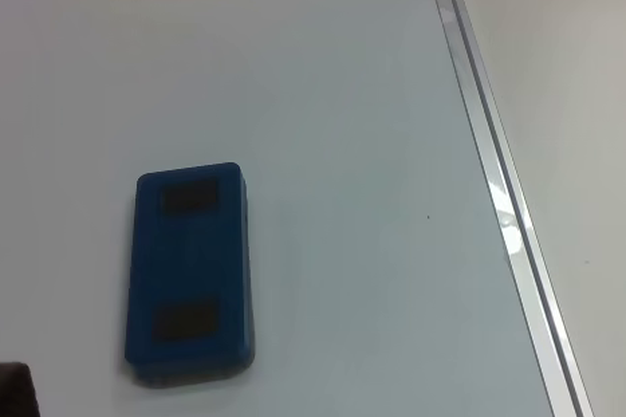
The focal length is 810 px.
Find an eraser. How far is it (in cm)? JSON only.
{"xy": [189, 274], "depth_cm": 37.8}
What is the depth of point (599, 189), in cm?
43.0
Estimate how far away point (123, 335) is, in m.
0.383
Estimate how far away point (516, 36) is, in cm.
50.3
